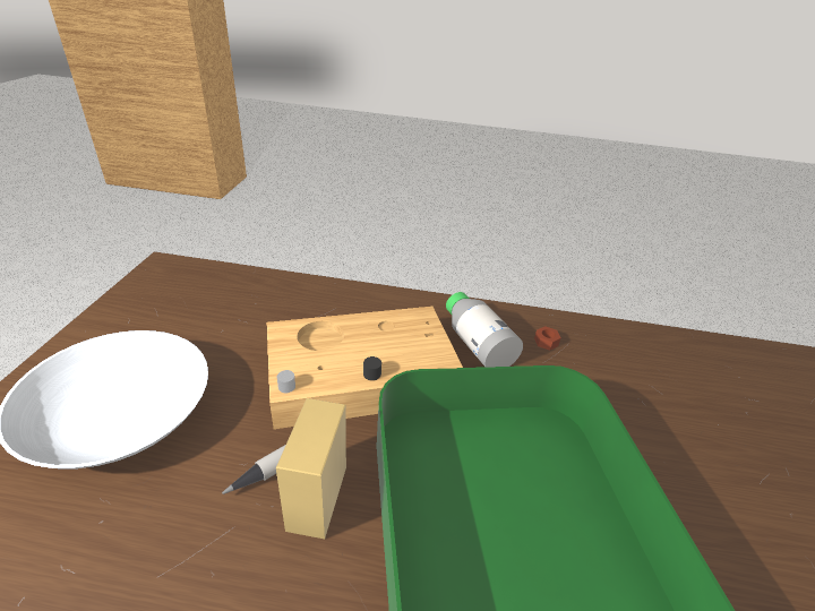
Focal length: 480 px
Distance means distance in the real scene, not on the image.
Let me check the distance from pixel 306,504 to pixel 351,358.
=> roughly 166 mm
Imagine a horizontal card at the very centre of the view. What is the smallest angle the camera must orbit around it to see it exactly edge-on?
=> roughly 36°
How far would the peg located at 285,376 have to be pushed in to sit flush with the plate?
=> roughly 14 mm
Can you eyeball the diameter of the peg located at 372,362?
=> roughly 18 mm
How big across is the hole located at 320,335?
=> roughly 49 mm
